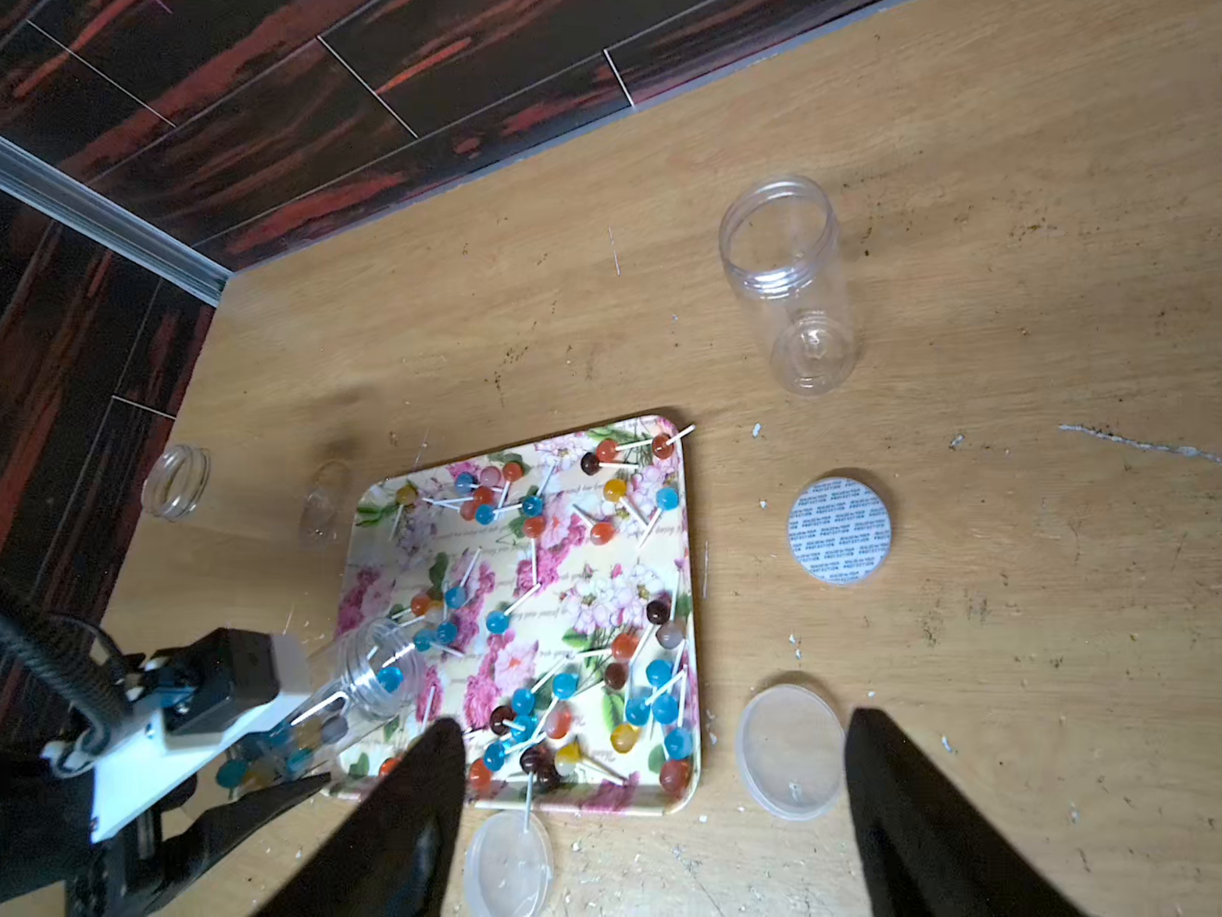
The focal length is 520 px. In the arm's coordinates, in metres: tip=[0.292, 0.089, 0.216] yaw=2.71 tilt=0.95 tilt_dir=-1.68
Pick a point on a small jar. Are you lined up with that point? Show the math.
Small jar: pixel (779, 227)
Going straight down, the gripper lands at: (816, 712)
Error right in the image ≈ 0.023 m (measured parallel to the ground, though from here the point appears left of the landing spot)
Error up in the image ≈ 0.190 m
Image right, in the arm's axes = (cos(yaw), sin(yaw)) = (cos(2.71), sin(2.71)) = (-0.908, 0.418)
Image up, in the arm's axes = (-sin(yaw), cos(yaw)) = (-0.418, -0.908)
Move = error right * image right + error up * image up = 0.023 * (-0.908, 0.418) + 0.190 * (-0.418, -0.908) = (-0.100, -0.163) m
Target = tip + move = (0.292, 0.089) + (-0.100, -0.163) = (0.192, -0.074) m
Distance to move = sqrt((-0.100)^2 + (-0.163)^2) = 0.191 m
Lined up (within 0.02 m)? 0.191 >= 0.02, so no
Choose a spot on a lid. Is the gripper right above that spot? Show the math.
Lid: pixel (789, 746)
Going straight down, the gripper lands at: (816, 712)
Error right in the image ≈ -0.015 m
Error up in the image ≈ -0.015 m
Image right, in the arm's axes = (cos(yaw), sin(yaw)) = (cos(2.71), sin(2.71)) = (-0.908, 0.418)
Image up, in the arm's axes = (-sin(yaw), cos(yaw)) = (-0.418, -0.908)
Move = error right * image right + error up * image up = -0.015 * (-0.908, 0.418) + (-0.015) * (-0.418, -0.908) = (0.020, 0.007) m
Target = tip + move = (0.292, 0.089) + (0.020, 0.007) = (0.312, 0.096) m
Distance to move = sqrt(0.020^2 + 0.007^2) = 0.021 m
Lined up (within 0.02 m)? 0.021 >= 0.02, so no
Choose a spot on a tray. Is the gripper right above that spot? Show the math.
Tray: pixel (414, 547)
Going straight down, the gripper lands at: (816, 712)
Error right in the image ≈ -0.295 m
Error up in the image ≈ 0.105 m
Image right, in the arm's axes = (cos(yaw), sin(yaw)) = (cos(2.71), sin(2.71)) = (-0.908, 0.418)
Image up, in the arm's axes = (-sin(yaw), cos(yaw)) = (-0.418, -0.908)
Move = error right * image right + error up * image up = -0.295 * (-0.908, 0.418) + 0.105 * (-0.418, -0.908) = (0.224, -0.219) m
Target = tip + move = (0.292, 0.089) + (0.224, -0.219) = (0.516, -0.130) m
Distance to move = sqrt(0.224^2 + (-0.219)^2) = 0.313 m
Lined up (within 0.02 m)? 0.313 >= 0.02, so no
